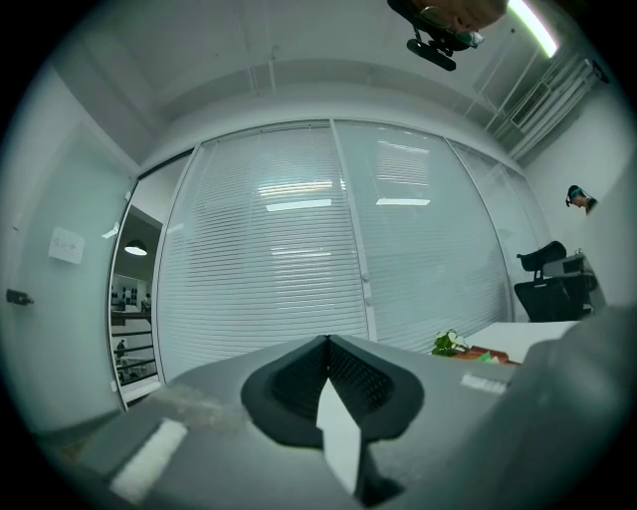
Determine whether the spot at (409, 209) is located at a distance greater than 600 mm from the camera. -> yes
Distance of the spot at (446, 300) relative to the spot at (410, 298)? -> about 217 mm
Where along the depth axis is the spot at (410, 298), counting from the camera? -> about 596 mm
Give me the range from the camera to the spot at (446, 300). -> about 591 mm
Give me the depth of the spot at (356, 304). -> about 588 mm
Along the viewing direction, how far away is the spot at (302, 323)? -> about 566 mm
